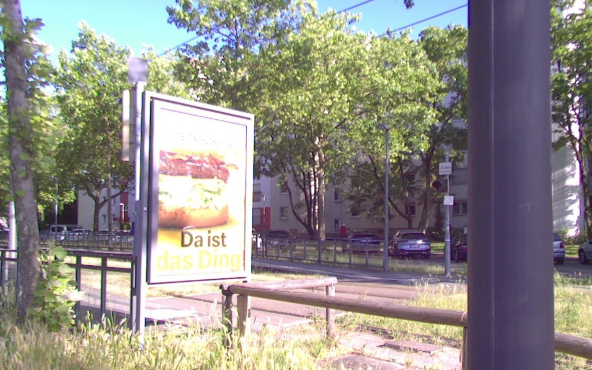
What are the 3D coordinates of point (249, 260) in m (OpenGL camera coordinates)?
(-0.55, -0.89, -6.23)

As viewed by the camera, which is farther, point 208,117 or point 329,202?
point 329,202

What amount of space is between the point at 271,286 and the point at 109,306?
197 inches

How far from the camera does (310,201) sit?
45433 millimetres

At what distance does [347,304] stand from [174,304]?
3177 millimetres

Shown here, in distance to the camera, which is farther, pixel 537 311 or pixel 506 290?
pixel 506 290

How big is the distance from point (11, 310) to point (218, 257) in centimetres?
457

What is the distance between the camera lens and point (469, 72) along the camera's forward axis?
2.05 metres

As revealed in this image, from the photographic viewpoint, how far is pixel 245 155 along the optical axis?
6.29 meters

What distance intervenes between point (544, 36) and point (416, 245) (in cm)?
2431

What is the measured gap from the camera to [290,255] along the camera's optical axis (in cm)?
1928

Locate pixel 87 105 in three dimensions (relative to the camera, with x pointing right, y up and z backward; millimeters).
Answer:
(-11434, 4217, -29468)

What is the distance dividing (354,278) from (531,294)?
5.58 meters

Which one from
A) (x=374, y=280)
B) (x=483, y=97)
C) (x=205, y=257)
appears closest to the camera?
(x=483, y=97)

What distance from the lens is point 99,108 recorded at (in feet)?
103

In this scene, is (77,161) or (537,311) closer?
(537,311)

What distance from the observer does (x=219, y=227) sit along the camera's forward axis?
5983 mm

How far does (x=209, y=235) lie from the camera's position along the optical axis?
5.85m

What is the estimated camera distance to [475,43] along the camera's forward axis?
211 cm

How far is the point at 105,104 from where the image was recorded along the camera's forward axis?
29.5 m

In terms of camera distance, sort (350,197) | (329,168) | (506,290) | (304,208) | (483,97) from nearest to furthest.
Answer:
(483,97) → (506,290) → (329,168) → (350,197) → (304,208)

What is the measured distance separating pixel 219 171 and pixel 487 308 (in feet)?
16.4

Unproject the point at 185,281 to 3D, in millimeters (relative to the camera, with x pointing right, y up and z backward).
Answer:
(-1191, -1020, -5632)
